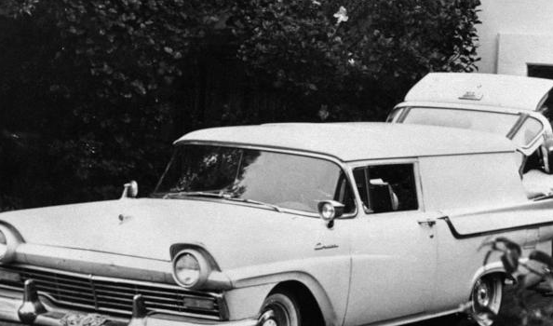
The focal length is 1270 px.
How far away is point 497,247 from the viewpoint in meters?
2.81

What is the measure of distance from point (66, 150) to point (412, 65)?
3.71m

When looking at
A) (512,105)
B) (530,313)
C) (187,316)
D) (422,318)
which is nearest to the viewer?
(530,313)

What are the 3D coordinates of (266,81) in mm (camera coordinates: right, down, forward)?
(-106, -888, 13894)

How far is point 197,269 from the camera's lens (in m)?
7.59

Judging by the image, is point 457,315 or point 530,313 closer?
point 530,313

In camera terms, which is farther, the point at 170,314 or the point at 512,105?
the point at 512,105

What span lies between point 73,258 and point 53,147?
479cm

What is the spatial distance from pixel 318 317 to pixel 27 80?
17.8 ft

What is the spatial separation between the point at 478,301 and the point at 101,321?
10.6 feet

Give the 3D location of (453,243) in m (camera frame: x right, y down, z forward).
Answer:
(1.32, 0.60, 9.43)

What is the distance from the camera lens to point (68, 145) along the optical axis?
12.7 m

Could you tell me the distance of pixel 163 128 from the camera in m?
14.0

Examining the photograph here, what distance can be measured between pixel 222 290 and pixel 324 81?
6065 mm

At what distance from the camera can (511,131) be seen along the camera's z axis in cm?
1144

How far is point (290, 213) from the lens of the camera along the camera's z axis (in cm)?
851

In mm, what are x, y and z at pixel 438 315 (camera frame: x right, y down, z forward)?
(1197, 1124, 9344)

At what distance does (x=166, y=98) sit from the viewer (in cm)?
1394

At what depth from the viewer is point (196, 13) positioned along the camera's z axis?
13017mm

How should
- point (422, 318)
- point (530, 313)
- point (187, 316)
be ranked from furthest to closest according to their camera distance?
1. point (422, 318)
2. point (187, 316)
3. point (530, 313)

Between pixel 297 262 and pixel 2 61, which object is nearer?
pixel 297 262

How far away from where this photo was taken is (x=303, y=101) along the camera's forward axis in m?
13.9

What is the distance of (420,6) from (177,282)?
6532 mm
